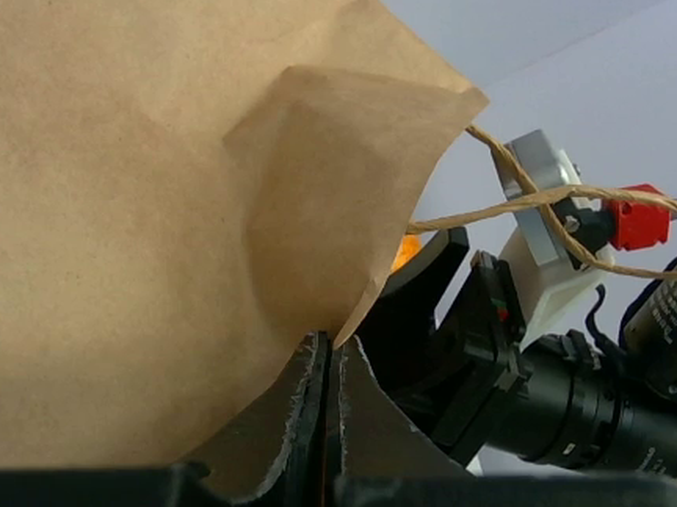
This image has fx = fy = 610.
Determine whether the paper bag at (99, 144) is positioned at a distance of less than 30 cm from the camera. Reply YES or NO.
YES
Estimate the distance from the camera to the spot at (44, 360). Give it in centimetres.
15 cm
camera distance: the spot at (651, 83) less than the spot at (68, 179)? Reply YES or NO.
NO
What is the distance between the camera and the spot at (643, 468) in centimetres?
26 cm
